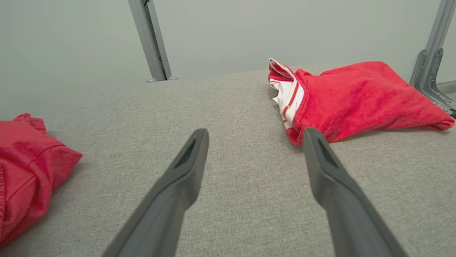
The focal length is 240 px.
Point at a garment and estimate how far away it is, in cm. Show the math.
Position in the image: (348, 101)
Opposite edges: (275, 101), (435, 106)
Size in pixels = sqrt((435 - 275)^2 + (106 - 101)^2) = 160 px
Physical size ≈ 20.0 cm
Distance = focal length * physical size / size in pixels = 240 * 20.0 / 160 = 30.0 cm
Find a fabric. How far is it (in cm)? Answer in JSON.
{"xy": [11, 163], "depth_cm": 18.7}
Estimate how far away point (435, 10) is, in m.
0.830
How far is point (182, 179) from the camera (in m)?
0.078
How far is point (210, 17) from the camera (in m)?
0.719
